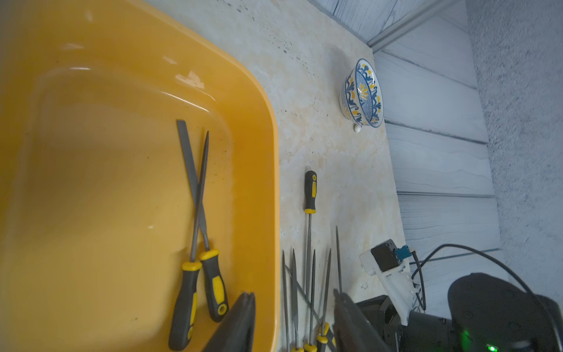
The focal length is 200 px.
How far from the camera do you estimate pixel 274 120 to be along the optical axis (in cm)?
18.0

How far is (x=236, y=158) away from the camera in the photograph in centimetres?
21.2

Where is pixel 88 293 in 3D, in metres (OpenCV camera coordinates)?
(-0.129, 0.066, 0.127)

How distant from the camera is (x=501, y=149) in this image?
498mm

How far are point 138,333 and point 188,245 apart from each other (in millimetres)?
63

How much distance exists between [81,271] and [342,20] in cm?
60.3

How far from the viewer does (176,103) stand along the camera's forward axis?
0.177 metres

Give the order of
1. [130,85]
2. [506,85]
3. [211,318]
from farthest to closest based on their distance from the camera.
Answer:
1. [506,85]
2. [211,318]
3. [130,85]

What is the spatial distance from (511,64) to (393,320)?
62.4cm

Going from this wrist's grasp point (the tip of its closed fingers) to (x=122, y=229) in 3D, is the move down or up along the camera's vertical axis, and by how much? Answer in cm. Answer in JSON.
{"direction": "up", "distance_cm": 1.9}

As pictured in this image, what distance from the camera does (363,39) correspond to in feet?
1.831

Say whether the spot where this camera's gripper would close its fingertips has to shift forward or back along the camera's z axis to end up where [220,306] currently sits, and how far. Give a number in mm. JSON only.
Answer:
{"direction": "forward", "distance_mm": 82}

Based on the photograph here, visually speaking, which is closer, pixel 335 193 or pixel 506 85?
pixel 335 193

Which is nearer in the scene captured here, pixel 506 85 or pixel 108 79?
pixel 108 79

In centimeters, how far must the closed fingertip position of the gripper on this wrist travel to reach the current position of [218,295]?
11.1

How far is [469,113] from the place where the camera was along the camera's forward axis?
0.522 m

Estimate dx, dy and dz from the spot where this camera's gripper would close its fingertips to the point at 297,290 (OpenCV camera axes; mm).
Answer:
(15, 84, 171)

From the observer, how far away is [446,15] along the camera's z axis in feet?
1.667

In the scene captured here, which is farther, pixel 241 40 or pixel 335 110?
pixel 335 110

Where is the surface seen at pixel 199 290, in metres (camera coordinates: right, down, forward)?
(-0.078, 0.089, 0.175)

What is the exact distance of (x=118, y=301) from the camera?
13.7 centimetres

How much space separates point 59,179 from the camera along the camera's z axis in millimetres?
125

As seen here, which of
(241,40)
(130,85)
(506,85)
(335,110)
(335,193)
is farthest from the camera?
(506,85)

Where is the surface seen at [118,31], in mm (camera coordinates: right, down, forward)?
(-106, -90, 124)

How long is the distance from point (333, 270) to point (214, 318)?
0.704 ft

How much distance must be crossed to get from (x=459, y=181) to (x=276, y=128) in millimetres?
633

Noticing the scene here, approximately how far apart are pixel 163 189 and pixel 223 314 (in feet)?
0.386
